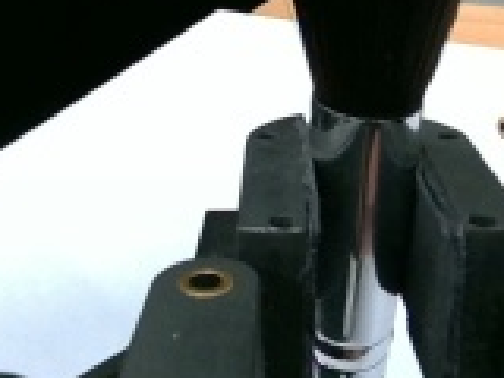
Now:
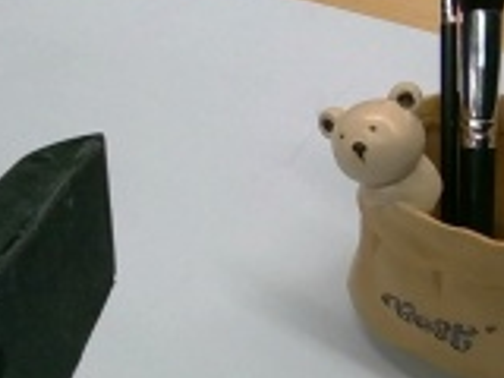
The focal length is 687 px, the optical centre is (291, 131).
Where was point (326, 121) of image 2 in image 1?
[503, 125]
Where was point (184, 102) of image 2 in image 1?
hidden
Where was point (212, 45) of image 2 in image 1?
hidden
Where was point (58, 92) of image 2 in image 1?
[236, 139]
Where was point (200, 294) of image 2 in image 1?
hidden
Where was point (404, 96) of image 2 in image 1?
out of view
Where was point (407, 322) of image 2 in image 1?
out of view
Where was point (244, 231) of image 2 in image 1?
hidden
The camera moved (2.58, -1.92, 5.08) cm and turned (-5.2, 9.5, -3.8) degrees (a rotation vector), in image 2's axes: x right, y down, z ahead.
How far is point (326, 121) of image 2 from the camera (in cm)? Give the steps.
In image 1: (503, 125)
Lens distortion: small
With the camera's turn undone = (503, 125) rotated by (5.2, -9.5, 3.8) degrees = (386, 74)
Disparity in x = 386 - 326 = 60 px
Pixels from centre = 386 - 291 = 95 px
Depth = (focal length · move right - pixels from centre · move ahead) / disparity = (687 · 2.58 - 95 · 5.08) / 60 = (1772.46 - 482.6) / 60 = 1289.86 / 60 = 21.5 cm
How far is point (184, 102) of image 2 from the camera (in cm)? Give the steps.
In image 1: hidden, so can't triangulate
Estimated depth ≈ 39.4 cm
